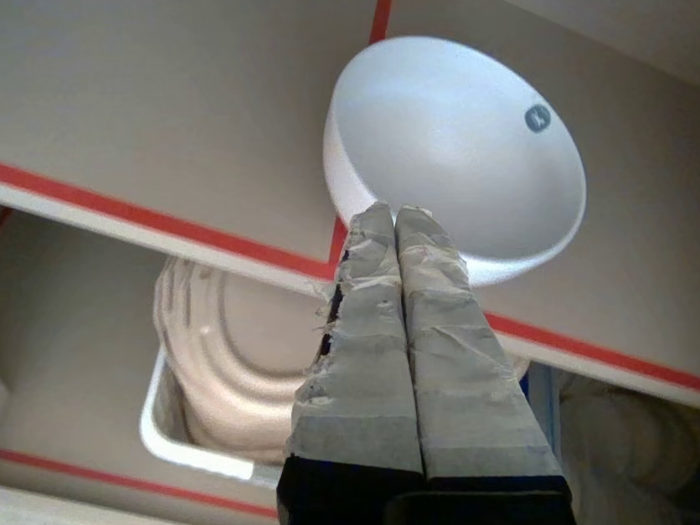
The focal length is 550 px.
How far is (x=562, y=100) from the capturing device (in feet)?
1.210

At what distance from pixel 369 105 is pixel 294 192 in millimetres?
54

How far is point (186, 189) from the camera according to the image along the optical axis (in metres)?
0.242

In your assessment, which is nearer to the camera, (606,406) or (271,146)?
(271,146)

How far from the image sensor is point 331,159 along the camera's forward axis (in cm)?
21.1

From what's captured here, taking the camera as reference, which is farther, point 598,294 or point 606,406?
point 606,406

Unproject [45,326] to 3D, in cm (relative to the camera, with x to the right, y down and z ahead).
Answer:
(-33.8, 7.0, 59.5)

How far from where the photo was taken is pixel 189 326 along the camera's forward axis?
1.066 ft

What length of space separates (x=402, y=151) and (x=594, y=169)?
153mm

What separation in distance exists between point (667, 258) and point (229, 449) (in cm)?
33.4

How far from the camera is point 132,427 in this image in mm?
577

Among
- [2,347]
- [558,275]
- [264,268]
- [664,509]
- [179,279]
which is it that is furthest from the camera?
[2,347]

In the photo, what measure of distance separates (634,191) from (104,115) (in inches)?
12.34

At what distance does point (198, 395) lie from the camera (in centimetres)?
35.9

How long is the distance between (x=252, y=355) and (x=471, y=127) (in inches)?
7.03

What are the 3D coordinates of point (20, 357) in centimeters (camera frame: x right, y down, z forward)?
(-35.2, 10.1, 57.3)

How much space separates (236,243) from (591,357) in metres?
0.185

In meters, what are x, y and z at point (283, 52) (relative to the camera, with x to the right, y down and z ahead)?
(-0.038, -0.119, 0.305)

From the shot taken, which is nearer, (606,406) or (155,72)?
(155,72)

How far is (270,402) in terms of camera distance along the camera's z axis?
0.317 m

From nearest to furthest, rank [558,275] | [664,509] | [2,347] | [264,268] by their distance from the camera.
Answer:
[264,268] < [558,275] < [664,509] < [2,347]

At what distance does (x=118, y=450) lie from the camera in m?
0.562

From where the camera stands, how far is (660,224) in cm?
34.1
